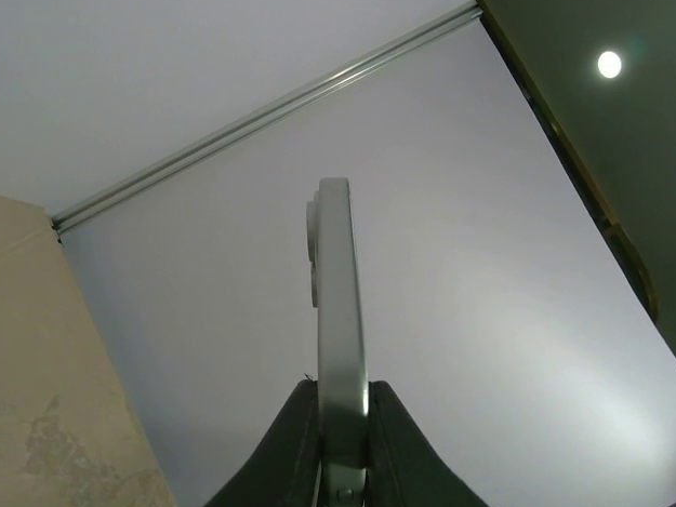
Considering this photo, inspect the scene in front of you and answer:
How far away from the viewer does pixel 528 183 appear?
0.835 metres

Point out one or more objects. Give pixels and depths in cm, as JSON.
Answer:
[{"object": "phone", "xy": [339, 306], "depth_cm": 8.6}]

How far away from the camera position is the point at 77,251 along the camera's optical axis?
33.16 inches

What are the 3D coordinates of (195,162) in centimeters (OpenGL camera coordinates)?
(-28.7, 18.3, -84.9)

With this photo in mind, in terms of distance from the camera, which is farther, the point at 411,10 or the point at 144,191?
the point at 144,191

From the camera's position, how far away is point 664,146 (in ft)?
5.756

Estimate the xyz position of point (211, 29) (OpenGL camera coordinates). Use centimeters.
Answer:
(-17.5, 30.9, -57.8)

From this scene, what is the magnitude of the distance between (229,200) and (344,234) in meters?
0.786

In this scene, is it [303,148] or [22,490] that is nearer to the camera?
[22,490]

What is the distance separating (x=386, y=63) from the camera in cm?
86.2

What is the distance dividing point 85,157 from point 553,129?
8.006ft

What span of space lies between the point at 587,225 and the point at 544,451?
0.439m

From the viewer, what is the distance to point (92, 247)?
33.22 inches

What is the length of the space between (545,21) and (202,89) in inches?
80.84

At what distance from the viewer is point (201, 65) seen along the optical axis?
636mm

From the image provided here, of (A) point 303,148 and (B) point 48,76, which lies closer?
(B) point 48,76

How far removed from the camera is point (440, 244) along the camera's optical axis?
82.9cm

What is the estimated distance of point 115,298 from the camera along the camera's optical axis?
2.727ft
